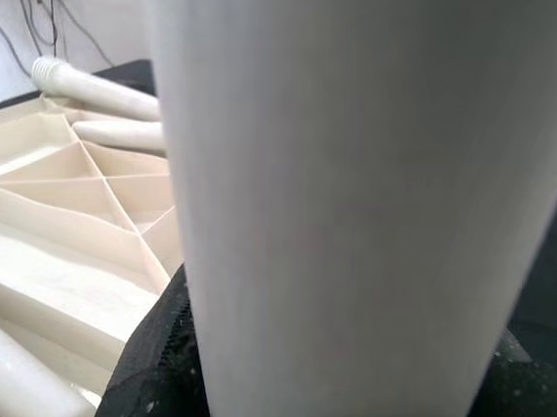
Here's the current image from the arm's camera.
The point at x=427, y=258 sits 2 inches from the camera.
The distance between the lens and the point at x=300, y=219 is 2 inches.
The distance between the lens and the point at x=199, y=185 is 2 inches.
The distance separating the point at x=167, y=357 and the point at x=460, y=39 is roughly 2 inches.
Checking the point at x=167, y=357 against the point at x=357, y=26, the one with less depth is the point at x=357, y=26.
